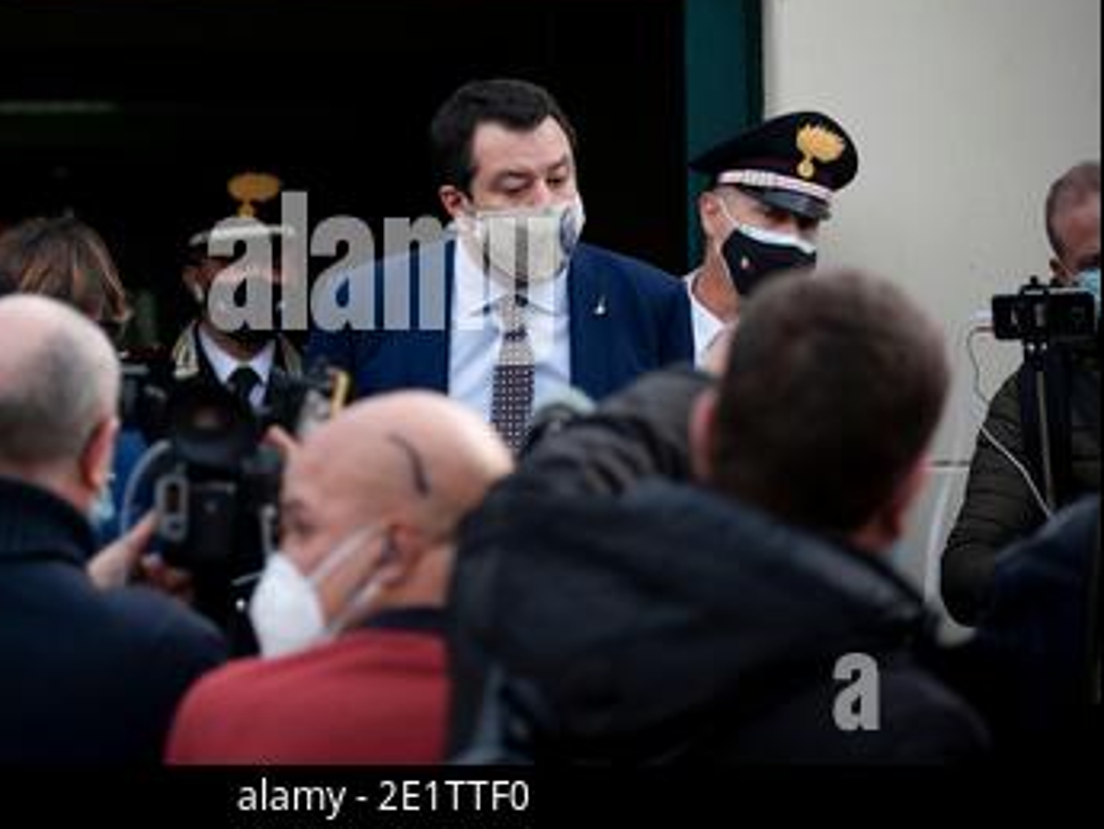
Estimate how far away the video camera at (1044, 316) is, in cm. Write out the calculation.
Opposite edges: (990, 311), (1097, 311)
Actual span ≈ 18.5 cm
Apparent span = 1097 - 990 = 107 px
Focal length ≈ 5840 px
Distance from the camera = focal length * actual span / apparent span = 5840 * 18.5 / 107 = 1009.7 cm
